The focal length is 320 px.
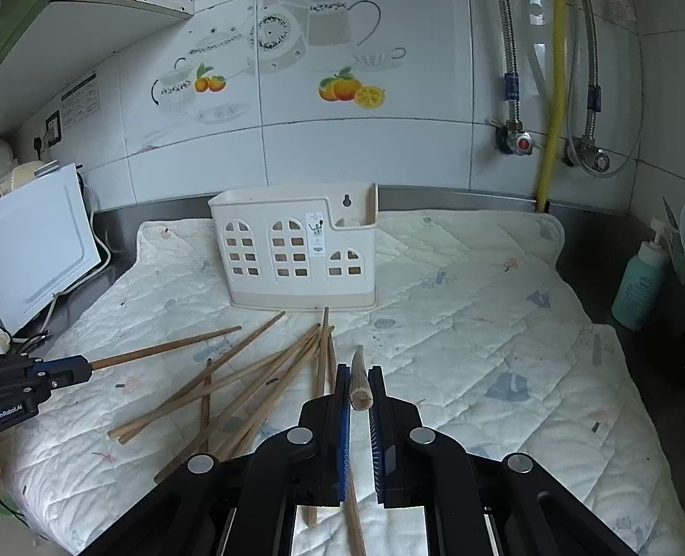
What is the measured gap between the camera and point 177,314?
1.288 ft

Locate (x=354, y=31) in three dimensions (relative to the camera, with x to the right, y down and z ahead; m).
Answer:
(0.014, -0.370, 0.371)

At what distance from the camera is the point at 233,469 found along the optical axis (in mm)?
69

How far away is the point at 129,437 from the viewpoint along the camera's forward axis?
0.219m

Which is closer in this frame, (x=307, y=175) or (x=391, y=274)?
(x=391, y=274)

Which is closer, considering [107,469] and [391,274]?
[107,469]

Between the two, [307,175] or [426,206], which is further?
[307,175]

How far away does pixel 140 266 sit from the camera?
0.542m

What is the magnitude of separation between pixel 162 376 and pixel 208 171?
1.251ft

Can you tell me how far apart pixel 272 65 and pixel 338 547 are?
23.02 inches

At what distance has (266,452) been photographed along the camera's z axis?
70mm

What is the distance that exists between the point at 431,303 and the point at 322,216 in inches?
6.86

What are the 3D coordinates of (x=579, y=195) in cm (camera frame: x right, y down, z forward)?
(39.4, -14.6, 41.3)

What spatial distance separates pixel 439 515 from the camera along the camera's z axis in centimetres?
4.8

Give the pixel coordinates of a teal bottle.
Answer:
(638,285)

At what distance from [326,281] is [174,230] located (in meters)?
0.365

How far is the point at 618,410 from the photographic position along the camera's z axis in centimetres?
20.1

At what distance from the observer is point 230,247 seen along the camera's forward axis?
0.366m
